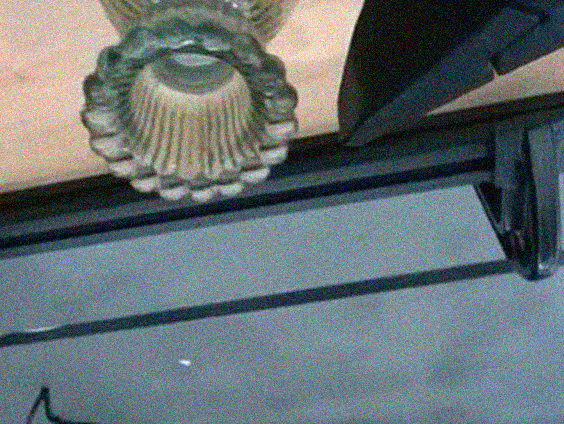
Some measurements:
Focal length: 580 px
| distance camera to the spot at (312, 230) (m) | 1.49 |
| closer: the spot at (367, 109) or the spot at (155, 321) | spot at (367, 109) |
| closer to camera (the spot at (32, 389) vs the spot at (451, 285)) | spot at (451, 285) |
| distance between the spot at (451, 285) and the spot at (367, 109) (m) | 1.68 |
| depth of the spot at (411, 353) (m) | 1.94 |
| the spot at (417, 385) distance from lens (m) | 2.10 |
